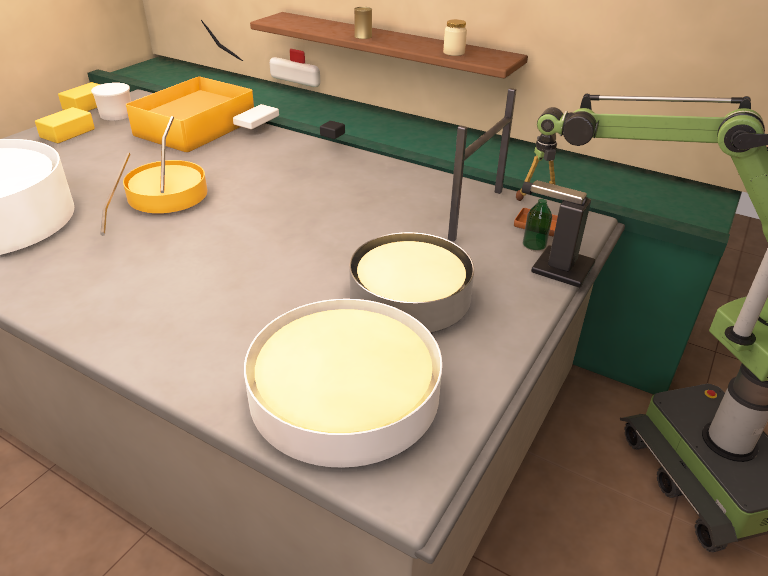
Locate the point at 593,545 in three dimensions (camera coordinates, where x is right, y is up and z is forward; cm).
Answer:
(76.8, -94.4, 232.8)

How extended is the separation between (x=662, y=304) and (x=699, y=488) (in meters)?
0.752

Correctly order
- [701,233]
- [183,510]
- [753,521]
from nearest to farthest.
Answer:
[183,510], [753,521], [701,233]

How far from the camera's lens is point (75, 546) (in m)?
2.291

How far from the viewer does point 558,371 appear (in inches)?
105.41

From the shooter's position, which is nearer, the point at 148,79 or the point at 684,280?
the point at 684,280

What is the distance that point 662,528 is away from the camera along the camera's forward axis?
2.389m

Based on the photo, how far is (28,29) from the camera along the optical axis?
11.429 feet

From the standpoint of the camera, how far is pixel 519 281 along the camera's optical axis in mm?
2198

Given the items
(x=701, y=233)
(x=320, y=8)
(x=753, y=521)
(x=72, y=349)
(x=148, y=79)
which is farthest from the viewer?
(x=148, y=79)

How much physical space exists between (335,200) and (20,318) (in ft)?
4.040

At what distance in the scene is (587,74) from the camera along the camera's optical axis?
285.7cm

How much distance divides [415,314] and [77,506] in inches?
61.47

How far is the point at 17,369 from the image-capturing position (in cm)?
221.1

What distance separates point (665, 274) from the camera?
8.571 ft

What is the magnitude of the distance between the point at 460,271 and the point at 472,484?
73.2 centimetres

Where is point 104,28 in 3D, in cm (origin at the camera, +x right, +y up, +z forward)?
(-170.5, 158.3, 387.4)

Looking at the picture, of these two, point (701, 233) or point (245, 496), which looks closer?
point (245, 496)

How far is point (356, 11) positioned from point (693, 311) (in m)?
2.056

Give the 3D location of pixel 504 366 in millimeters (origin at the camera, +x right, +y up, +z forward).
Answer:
(352, -229, 1853)

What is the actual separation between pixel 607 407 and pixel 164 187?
2.126 metres

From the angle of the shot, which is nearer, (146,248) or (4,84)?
(146,248)

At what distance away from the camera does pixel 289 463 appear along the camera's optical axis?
5.124 feet
